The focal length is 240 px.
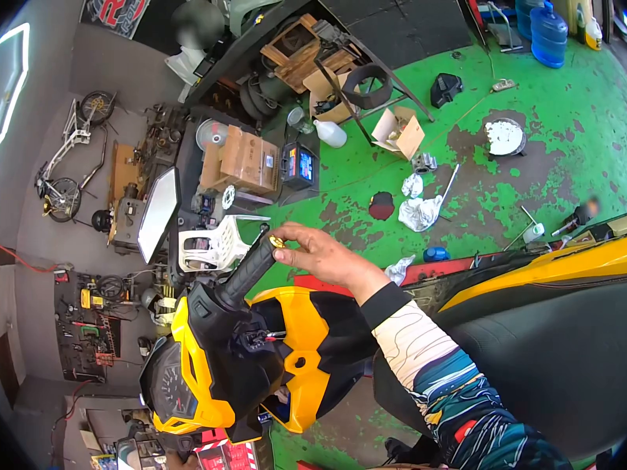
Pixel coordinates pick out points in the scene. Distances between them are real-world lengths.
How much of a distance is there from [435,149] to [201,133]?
2225 millimetres

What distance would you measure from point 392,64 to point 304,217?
129.9 centimetres

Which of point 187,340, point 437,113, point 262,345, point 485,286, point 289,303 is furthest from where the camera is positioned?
point 437,113

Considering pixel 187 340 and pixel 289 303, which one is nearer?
pixel 187 340

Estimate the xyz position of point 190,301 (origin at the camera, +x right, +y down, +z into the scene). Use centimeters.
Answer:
(-18.8, 10.3, 32.6)

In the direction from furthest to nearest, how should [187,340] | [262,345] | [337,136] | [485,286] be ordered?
[337,136]
[262,345]
[485,286]
[187,340]

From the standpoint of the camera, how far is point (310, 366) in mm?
603

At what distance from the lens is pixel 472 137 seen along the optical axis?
3.377 ft

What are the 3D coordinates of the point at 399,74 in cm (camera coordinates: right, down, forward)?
(59.1, -111.7, 133.0)

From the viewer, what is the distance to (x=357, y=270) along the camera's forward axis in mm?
319

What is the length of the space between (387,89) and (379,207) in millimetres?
702

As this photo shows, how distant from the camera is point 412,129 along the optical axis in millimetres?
1142

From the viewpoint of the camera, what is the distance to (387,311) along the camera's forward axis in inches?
12.80

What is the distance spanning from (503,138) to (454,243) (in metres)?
0.595

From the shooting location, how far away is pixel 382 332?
30.5 centimetres

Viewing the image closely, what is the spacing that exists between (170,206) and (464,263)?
1.086 m

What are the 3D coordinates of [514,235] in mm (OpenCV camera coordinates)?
(951, 12, 851)

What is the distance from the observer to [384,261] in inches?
53.27

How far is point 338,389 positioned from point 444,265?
0.693m

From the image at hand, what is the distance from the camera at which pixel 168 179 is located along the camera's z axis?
29.4cm

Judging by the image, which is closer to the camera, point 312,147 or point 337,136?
point 337,136

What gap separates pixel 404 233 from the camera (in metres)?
1.262

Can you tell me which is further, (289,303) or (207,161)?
(207,161)
